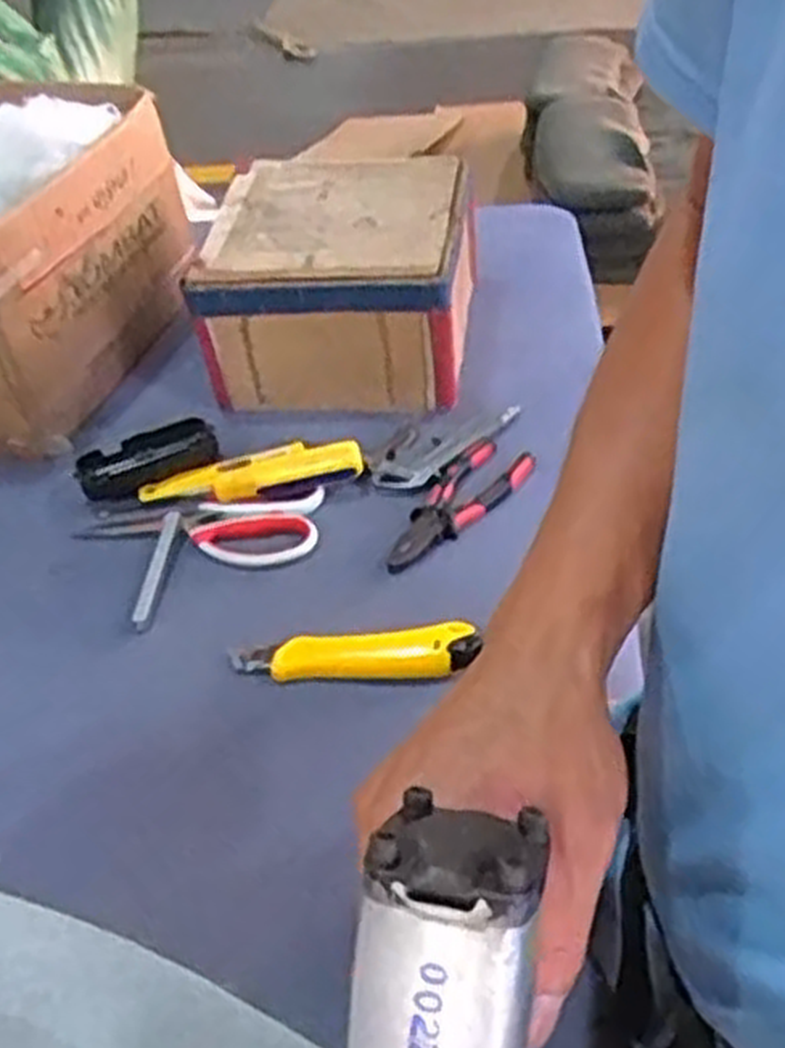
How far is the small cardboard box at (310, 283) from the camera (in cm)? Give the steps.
Edges: (181, 283), (474, 283)
Physical size across the line of sight ~ 25.8 cm
Size in the image = 474 - 181 = 293 px
Focal length ~ 1060 px
Depth = focal length * physical size / size in the image = 1060 * 25.8 / 293 = 93.3 cm
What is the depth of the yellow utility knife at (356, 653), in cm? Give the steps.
Edges: (235, 670), (481, 646)
Physical size across the line of sight ~ 16.2 cm
Size in the image = sqrt((481 - 235)**2 + (670 - 646)**2) = 247 px
Depth = focal length * physical size / size in the image = 1060 * 16.2 / 247 = 69.5 cm
